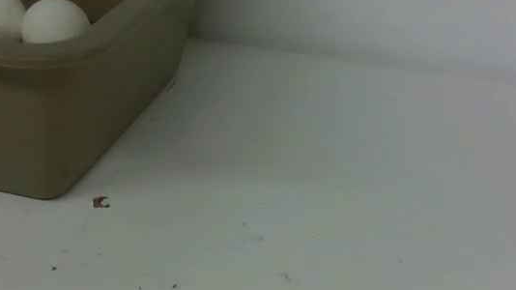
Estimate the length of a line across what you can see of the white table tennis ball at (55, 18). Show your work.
Real span ≈ 3.7 cm
Endpoints: (22, 24), (85, 14)
Span in pixels = √((85 − 22)² + (24 − 14)²) = 64 px
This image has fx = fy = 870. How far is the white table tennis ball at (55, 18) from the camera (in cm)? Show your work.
Depth = focal length × real span / span in pixels = 870 × 3.7 / 64 = 50.3 cm
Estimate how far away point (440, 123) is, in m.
0.52
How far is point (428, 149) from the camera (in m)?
0.50
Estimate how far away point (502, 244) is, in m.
0.43
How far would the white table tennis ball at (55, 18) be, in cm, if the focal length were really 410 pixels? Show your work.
Depth = focal length × real span / span in pixels = 410 × 3.7 / 64 = 23.7 cm
